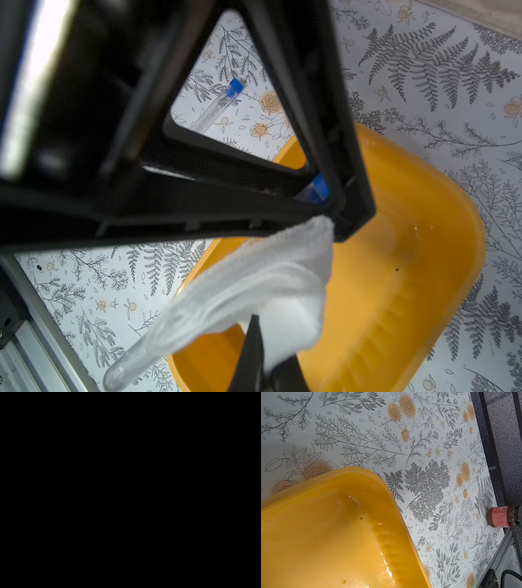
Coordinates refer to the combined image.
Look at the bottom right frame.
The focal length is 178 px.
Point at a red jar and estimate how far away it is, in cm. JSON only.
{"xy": [504, 517], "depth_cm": 48.8}
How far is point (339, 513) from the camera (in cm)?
23.6
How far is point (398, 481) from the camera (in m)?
0.311
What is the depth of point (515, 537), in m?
0.667
